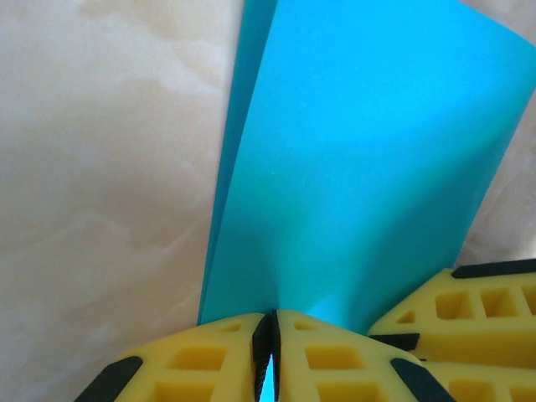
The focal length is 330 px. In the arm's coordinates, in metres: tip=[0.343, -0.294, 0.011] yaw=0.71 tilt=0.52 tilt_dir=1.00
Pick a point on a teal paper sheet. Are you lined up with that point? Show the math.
Teal paper sheet: pixel (383, 109)
Spot straight below the gripper: (265, 324)
Offset right in the picture ≈ 0.033 m
Offset up in the picture ≈ 0.059 m
Picture right, in the arm's axes = (cos(yaw), sin(yaw)) = (cos(0.71), sin(0.71)) = (0.758, 0.652)
Picture up, in the arm's axes = (-sin(yaw), cos(yaw)) = (-0.652, 0.758)
Move = offset right × picture right + offset up × picture up = 0.033 × (0.758, 0.652) + 0.059 × (-0.652, 0.758) = (-0.013, 0.066) m
Goal = tip + move = (0.343, -0.294) + (-0.013, 0.066) = (0.330, -0.228) m
Distance to move = √((-0.013)² + 0.066²) = 0.067 m
Lined up (within 0.02 m)? 0.067 ≥ 0.02, so no
